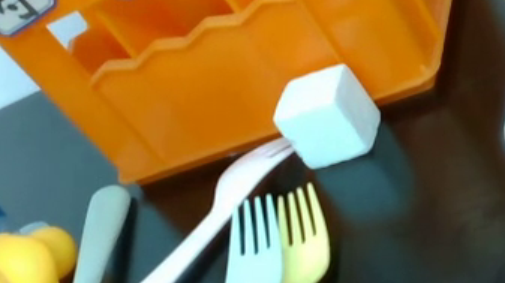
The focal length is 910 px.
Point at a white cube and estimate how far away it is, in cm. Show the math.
Pixel: (327, 116)
Edges: (280, 133), (372, 102)
Size in the image = sqrt((372 - 280)^2 + (133 - 102)^2) = 97 px
Real size: about 4.6 cm
Depth = focal length * real size / size in the image = 910 * 4.6 / 97 = 43.2 cm
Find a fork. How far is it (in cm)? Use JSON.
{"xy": [255, 265], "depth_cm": 38.2}
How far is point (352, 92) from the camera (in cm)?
41.6
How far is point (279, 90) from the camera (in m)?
0.443
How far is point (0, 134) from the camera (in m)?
0.676
